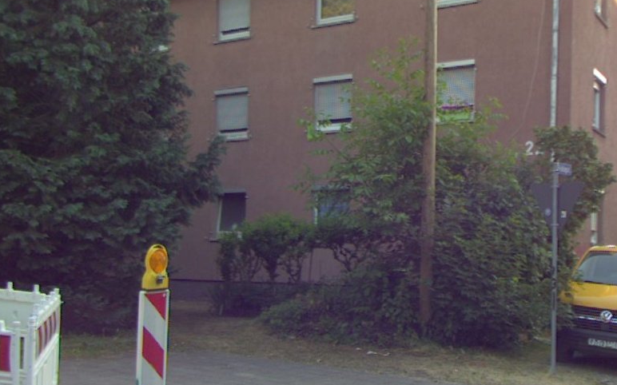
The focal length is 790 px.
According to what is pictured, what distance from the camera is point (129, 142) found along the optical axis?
14855 mm

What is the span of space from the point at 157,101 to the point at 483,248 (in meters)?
7.43

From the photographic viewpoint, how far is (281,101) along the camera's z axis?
21.9 metres

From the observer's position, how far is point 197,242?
23.1m

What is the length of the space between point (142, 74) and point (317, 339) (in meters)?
5.17

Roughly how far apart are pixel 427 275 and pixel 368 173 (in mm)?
2176

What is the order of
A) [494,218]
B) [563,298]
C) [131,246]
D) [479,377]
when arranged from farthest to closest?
[494,218], [131,246], [563,298], [479,377]

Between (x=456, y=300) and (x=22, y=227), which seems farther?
(x=456, y=300)

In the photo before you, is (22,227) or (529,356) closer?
(22,227)

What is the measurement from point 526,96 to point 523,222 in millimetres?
4346

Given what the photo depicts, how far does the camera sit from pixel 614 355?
1137 centimetres

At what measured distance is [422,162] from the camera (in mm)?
12849

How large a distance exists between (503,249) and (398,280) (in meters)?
1.89

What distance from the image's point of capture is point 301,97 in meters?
21.4

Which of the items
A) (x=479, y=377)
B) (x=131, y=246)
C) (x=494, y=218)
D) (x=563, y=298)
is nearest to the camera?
(x=479, y=377)

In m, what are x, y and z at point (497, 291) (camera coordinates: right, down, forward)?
(2.86, 1.44, 11.65)

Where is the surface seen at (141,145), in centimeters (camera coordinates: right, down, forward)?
(-301, -80, 1452)

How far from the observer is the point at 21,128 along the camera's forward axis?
12753 millimetres

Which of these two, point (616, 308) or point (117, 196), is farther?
point (117, 196)

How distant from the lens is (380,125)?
12830 millimetres

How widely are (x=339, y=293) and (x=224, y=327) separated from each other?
7.99ft

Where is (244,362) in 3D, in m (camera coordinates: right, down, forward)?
(-0.92, 2.40, 11.44)

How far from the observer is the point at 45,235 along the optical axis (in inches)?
560
